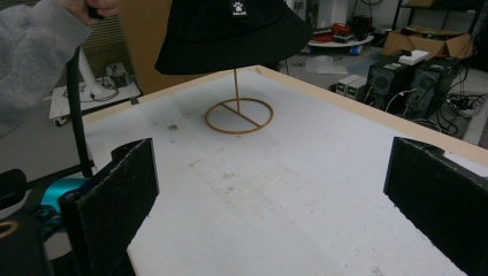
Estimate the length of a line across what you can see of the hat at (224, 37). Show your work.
True size ≈ 26.1 cm
Endpoints: (166, 37), (310, 37)
Size in the image = 310 - 166 = 144 px
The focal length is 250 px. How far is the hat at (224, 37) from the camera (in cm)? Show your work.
Distance from the camera = focal length × true size / size in the image = 250 × 26.1 / 144 = 45.3 cm
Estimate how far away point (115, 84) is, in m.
2.306
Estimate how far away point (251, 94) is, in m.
0.676
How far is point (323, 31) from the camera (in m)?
3.054
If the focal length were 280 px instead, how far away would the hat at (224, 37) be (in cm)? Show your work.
Distance from the camera = focal length × true size / size in the image = 280 × 26.1 / 144 = 50.8 cm
